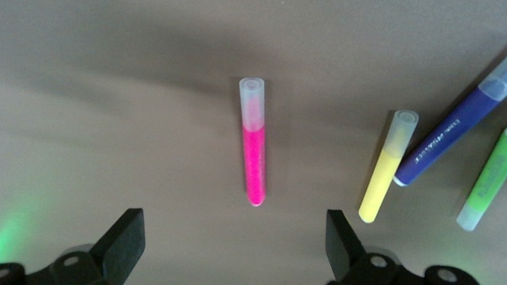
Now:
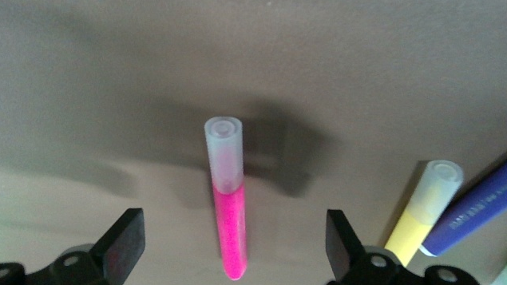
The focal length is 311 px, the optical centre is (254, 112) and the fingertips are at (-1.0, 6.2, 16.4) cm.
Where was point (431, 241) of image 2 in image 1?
[402, 173]
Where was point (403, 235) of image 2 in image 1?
[382, 168]
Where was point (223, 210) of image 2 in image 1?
[249, 144]
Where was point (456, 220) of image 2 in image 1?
[418, 155]
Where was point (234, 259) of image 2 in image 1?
[256, 186]
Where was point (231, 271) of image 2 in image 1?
[254, 197]
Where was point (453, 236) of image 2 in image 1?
[417, 168]
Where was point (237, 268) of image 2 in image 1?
[258, 195]
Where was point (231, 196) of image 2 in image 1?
[256, 134]
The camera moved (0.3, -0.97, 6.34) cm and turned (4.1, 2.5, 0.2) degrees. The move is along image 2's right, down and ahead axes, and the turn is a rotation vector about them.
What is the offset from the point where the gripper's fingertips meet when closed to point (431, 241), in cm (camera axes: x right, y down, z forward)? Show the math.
Match in image 1: (402, 173)
Lens distortion: small
Without the rotation = (402, 173) rotated by (-4.1, -2.5, -0.2) degrees = (388, 195)
Shift in y = 195 − 241 = -46 px
Pixels from centre = 195 − 112 = 83 px
Depth = (focal length × move down − pixels from centre × move ahead) ÷ shift = (311 × (-0.97) − 83 × 6.34) ÷ (-46) = (-301.67 − 526.22) ÷ (-46) = -827.89 ÷ (-46) = 18.0 cm
Right of the camera ≈ 10.4 cm
Down from the camera ≈ 7.6 cm
Offset = (right, down, depth) − fingertips = (10.4, 7.6, 18.0) − (-1.0, 6.2, 16.4) = (11.4, 1.4, 1.6) cm
Between the fingers? no
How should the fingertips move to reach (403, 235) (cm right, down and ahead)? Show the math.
Match in image 1: (382, 168)
Lens distortion: small
Without the rotation = (382, 168) rotated by (-4.1, -2.5, -0.2) degrees = (368, 190)
Shift in y = 190 − 235 = -45 px
Pixels from centre = 190 − 112 = 78 px
Depth = (focal length × move down − pixels from centre × move ahead) ÷ shift = (311 × (-0.97) − 78 × 6.34) ÷ (-45) = (-301.67 − 494.52) ÷ (-45) = -796.19 ÷ (-45) = 17.7 cm
Right of the camera ≈ 8.6 cm
Down from the camera ≈ 7.1 cm
Offset = (right, down, depth) − fingertips = (8.6, 7.1, 17.7) − (-1.0, 6.2, 16.4) = (9.6, 0.9, 1.3) cm
Between the fingers? no
